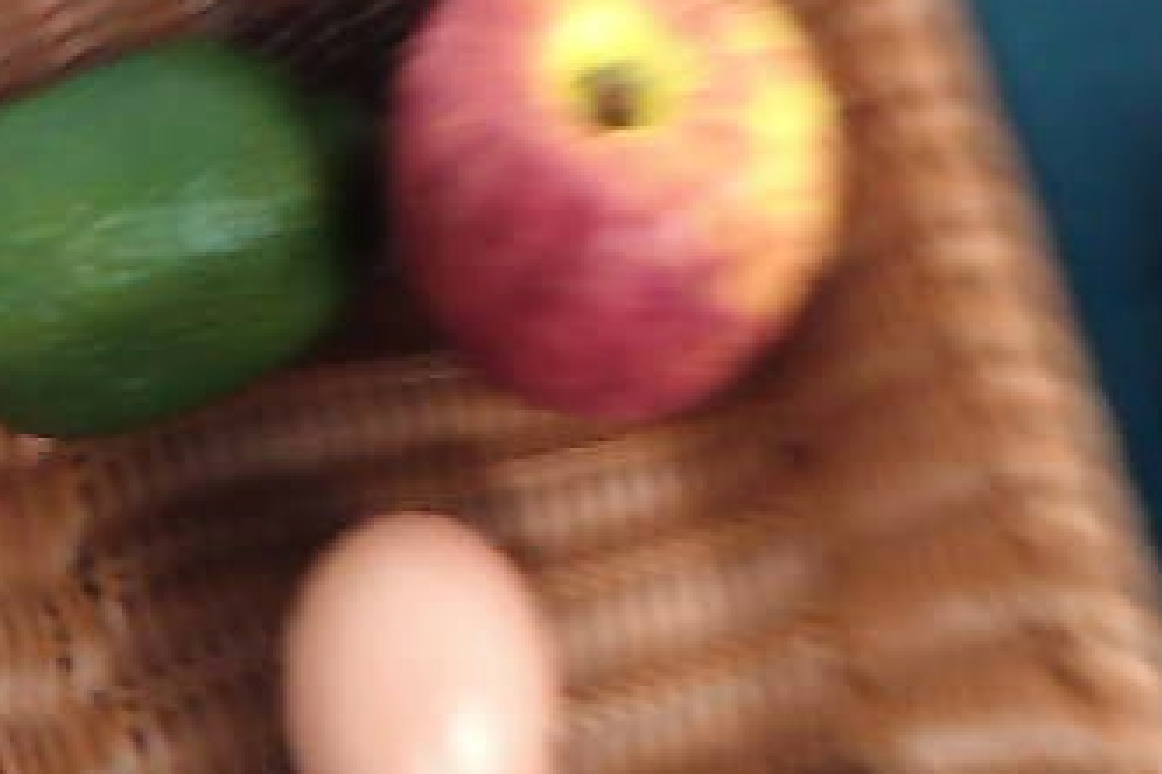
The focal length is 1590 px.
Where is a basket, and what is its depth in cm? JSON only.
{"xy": [859, 604], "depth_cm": 28.5}
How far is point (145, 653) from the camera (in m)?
0.283
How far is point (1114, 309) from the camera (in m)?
0.314
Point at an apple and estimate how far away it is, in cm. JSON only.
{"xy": [617, 148], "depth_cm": 23.1}
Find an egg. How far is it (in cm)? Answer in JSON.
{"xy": [421, 667], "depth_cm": 24.7}
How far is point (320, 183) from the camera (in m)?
0.255
